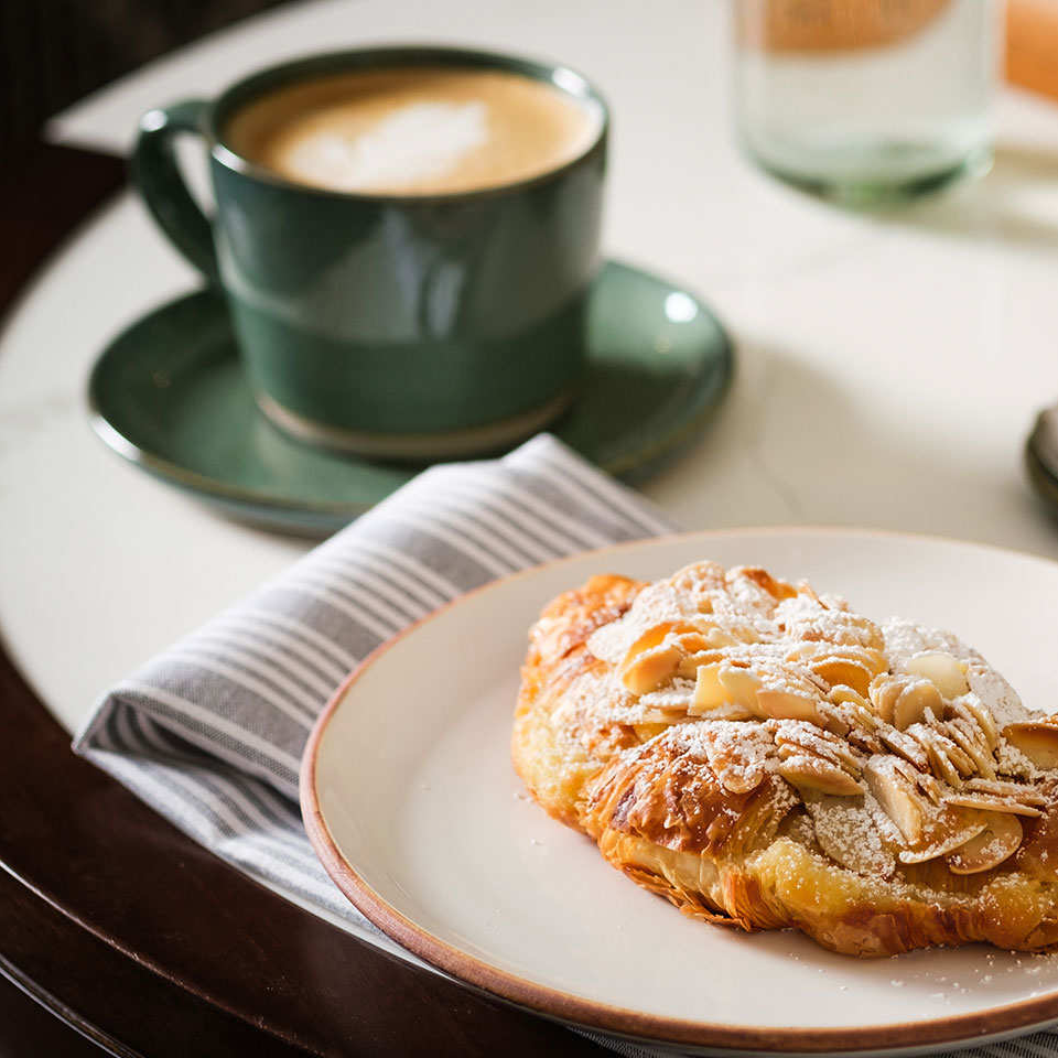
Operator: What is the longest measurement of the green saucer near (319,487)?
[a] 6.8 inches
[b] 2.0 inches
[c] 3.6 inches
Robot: [a]
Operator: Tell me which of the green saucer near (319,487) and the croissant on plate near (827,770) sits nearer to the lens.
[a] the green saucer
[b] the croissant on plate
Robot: [b]
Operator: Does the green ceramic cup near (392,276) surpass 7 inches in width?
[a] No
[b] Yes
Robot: [a]
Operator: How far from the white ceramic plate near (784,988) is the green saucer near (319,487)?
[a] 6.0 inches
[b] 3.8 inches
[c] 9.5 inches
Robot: [c]
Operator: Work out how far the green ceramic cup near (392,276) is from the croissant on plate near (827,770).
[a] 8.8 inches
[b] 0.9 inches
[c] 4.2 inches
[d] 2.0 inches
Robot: [a]
